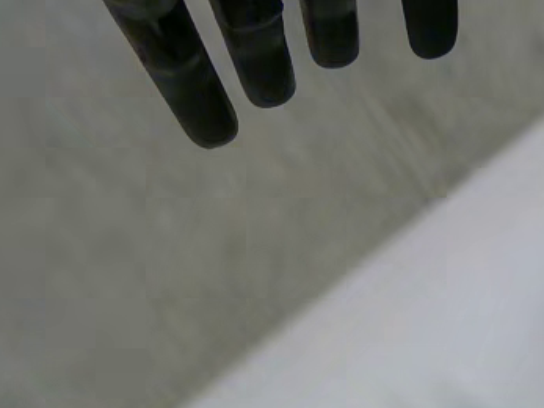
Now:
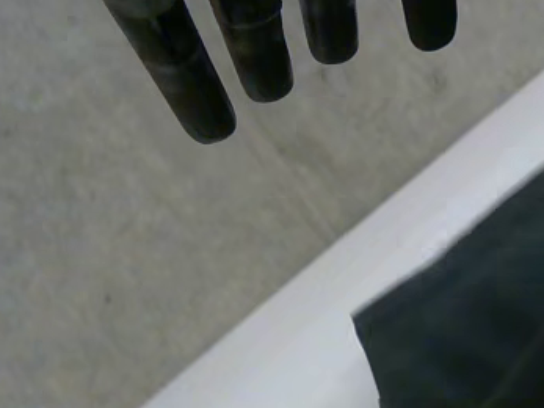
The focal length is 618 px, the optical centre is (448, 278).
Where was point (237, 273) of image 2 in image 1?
[345, 229]
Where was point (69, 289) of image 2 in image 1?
[196, 237]
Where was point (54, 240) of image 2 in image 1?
[184, 190]
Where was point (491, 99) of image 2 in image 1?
out of view
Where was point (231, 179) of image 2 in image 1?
[344, 138]
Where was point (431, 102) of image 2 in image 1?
[532, 70]
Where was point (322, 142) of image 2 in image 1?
[429, 105]
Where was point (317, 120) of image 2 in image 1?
[426, 83]
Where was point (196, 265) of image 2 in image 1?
[309, 220]
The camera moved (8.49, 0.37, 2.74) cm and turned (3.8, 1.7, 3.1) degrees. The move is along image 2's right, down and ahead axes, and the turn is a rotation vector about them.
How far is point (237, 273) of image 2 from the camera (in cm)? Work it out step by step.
Match in image 1: (345, 229)
Lens distortion: small
Without the rotation = (345, 229) rotated by (-3.8, -1.7, -3.1) degrees = (325, 276)
Disparity in x = 325 - 237 = 88 px
Pixels from centre = 325 - 448 = -123 px
Depth = (focal length * move right - pixels from centre * move ahead) / disparity = (618 * 8.49 - (-123) * 2.74) / 88 = (5246.82 - (-337.02)) / 88 = 5583.84 / 88 = 63.5 cm
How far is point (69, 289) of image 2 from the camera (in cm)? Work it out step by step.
Match in image 1: (196, 237)
Lens distortion: small
Without the rotation = (196, 237) rotated by (-3.8, -1.7, -3.1) degrees = (174, 292)
Disparity in x = 174 - 69 = 105 px
Pixels from centre = 174 - 448 = -274 px
Depth = (focal length * move right - pixels from centre * move ahead) / disparity = (618 * 8.49 - (-274) * 2.74) / 105 = (5246.82 - (-750.76)) / 105 = 5997.58 / 105 = 57.1 cm
